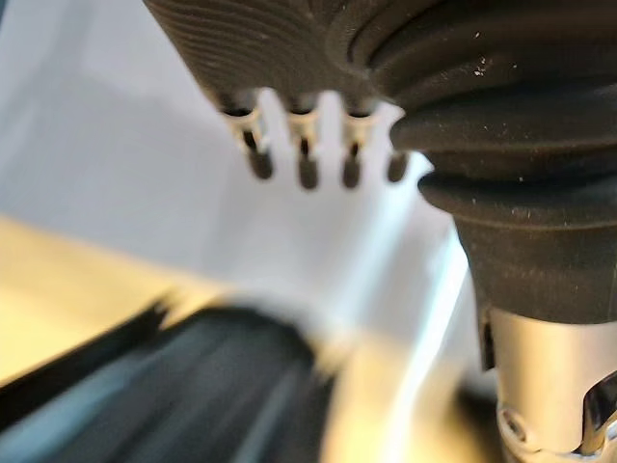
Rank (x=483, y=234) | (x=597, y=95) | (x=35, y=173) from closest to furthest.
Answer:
(x=597, y=95) → (x=483, y=234) → (x=35, y=173)

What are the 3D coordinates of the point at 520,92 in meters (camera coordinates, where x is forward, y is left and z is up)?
(0.048, -0.033, 0.024)

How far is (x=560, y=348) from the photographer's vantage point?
69 mm

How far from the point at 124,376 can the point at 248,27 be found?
0.762 ft

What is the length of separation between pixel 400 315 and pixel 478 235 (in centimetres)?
73.4

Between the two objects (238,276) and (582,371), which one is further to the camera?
(238,276)

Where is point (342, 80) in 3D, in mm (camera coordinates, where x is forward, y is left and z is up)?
(86, -7, 46)

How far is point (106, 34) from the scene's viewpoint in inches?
22.79

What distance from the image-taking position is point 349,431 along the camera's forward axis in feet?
0.72

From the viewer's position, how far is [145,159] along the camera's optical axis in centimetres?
62.2

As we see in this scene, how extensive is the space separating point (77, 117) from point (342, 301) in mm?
701

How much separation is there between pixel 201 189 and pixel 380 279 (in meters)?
0.47

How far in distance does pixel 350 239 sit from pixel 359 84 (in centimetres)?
63.3

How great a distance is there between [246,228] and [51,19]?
557 mm

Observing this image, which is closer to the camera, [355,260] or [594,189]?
[594,189]

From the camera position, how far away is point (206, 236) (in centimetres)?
66.6

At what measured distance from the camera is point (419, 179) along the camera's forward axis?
7.7 centimetres

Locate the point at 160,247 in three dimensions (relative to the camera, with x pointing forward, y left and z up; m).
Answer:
(0.654, 0.352, -0.018)

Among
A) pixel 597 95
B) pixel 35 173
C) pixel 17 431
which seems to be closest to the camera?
pixel 597 95

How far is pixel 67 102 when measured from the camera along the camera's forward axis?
1.946 ft

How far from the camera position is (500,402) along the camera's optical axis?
95mm

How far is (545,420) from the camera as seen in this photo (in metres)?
0.08

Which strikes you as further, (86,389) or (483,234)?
(86,389)
